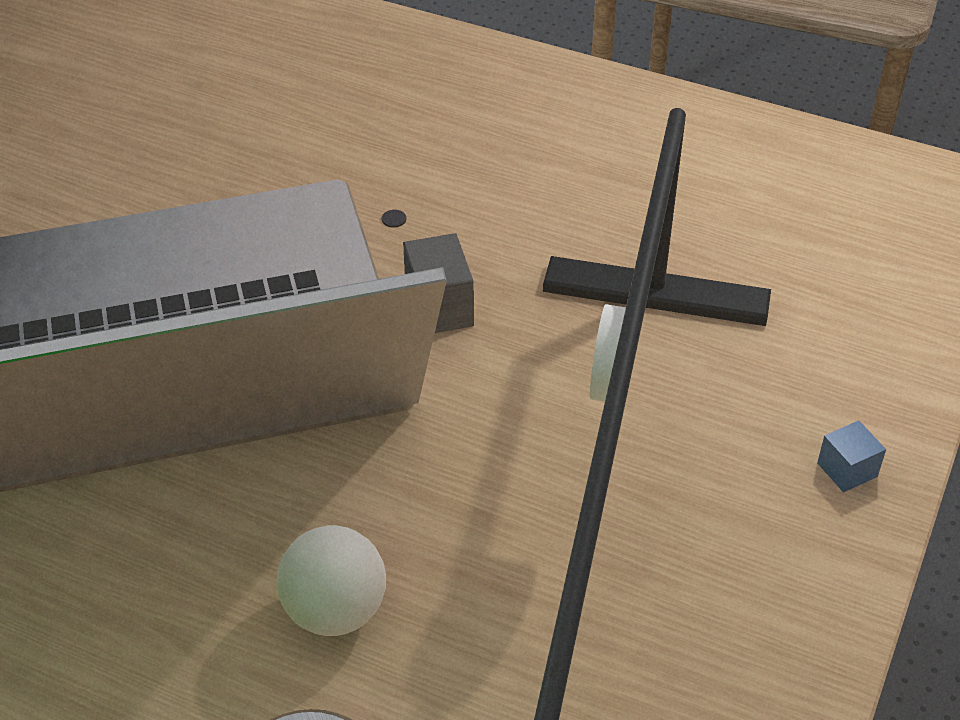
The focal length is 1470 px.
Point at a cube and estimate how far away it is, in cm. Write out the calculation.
Position in the image: (851, 456)
Edge pixels: (831, 433), (871, 479)
Span in the image = √((871 - 831)² + (479 - 433)²) = 61 px
Actual span ≈ 4.0 cm
Distance from the camera = focal length × actual span / span in the image = 1470 × 4.0 / 61 = 96.4 cm
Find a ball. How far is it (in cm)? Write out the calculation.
Position in the image: (331, 580)
Edge pixels: (331, 526), (331, 635)
Span in the image = 635 - 526 = 109 px
Actual span ≈ 6.1 cm
Distance from the camera = focal length × actual span / span in the image = 1470 × 6.1 / 109 = 82.3 cm
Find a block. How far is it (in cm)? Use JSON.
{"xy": [456, 274], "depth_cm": 100.7}
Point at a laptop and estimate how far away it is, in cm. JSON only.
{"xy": [205, 354], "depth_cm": 79.3}
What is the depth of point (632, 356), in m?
0.789
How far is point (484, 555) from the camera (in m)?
0.902
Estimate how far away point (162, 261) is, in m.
1.066
